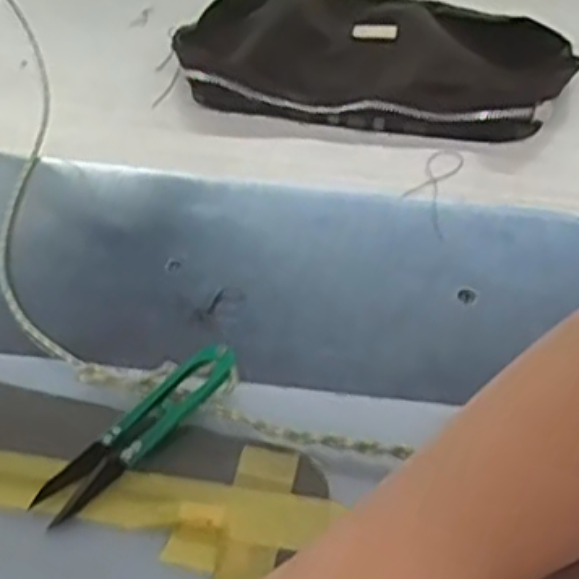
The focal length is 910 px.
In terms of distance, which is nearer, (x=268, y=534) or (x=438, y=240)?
(x=268, y=534)

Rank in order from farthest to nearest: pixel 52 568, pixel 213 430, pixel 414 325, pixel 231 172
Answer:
pixel 231 172
pixel 414 325
pixel 213 430
pixel 52 568

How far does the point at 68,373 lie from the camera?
1.380 ft

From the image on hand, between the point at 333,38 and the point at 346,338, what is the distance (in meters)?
0.276

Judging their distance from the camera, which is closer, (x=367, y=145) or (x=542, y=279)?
(x=542, y=279)

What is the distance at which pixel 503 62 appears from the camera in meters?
0.613

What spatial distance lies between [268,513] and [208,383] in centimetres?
6.9

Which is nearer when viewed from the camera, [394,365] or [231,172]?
[394,365]

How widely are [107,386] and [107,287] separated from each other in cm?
6.9

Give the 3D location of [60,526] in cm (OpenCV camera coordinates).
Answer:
(-9.3, 9.7, 37.1)

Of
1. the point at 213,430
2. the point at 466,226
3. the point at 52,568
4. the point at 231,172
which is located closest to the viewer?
the point at 52,568

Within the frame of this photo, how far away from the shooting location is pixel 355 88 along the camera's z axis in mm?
630

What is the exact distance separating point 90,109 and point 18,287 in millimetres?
162

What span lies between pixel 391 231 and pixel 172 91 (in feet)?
0.668

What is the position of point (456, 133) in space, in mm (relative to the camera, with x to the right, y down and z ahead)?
(102, -94, 559)

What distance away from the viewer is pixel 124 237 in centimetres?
49.1

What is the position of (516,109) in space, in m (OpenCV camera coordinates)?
(0.138, -0.109, 0.557)

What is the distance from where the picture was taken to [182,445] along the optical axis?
0.397 m

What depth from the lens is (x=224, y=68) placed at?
59.7 cm

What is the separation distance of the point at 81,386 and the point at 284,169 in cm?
20.2

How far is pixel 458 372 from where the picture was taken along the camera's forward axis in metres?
0.425

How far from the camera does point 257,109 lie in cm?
58.1

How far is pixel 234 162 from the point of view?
22.04 inches
